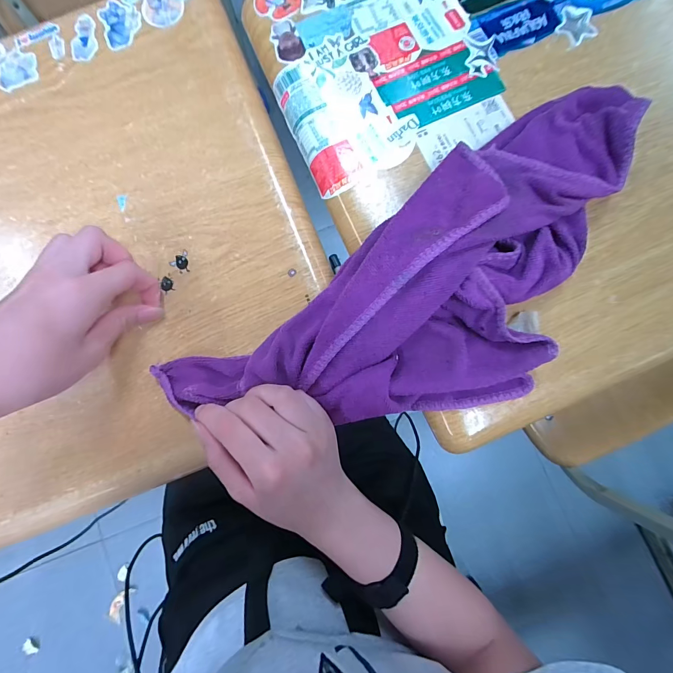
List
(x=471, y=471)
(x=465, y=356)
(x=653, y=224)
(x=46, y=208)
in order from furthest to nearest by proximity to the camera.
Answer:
(x=471, y=471) > (x=46, y=208) > (x=653, y=224) > (x=465, y=356)

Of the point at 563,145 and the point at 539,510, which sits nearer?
the point at 563,145

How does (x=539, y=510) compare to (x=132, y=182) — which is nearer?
(x=132, y=182)

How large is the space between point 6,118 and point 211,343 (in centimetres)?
26.8

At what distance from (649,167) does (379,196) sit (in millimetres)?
199

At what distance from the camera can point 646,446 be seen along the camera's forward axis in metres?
0.91

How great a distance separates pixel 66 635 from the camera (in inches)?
37.88

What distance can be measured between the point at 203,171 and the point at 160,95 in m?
0.08

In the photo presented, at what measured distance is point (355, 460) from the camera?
1.733 ft

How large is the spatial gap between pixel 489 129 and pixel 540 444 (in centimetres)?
50.4

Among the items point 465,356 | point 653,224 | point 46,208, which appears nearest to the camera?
point 465,356

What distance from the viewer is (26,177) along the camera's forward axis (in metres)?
0.28

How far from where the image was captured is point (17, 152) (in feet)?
0.94

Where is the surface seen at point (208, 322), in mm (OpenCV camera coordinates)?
(-98, -11, 265)

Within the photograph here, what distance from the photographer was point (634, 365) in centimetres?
23.5

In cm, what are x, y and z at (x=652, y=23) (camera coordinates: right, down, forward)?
(24.6, -24.4, 26.9)

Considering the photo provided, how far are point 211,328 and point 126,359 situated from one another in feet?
0.22

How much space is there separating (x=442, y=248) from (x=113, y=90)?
308 millimetres

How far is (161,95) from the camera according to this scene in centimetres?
29.0

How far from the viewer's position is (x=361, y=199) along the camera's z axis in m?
0.26

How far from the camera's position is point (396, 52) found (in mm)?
276

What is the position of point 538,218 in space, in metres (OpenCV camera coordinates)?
(0.129, -0.075, 0.220)

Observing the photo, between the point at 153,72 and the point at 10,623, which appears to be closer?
the point at 153,72
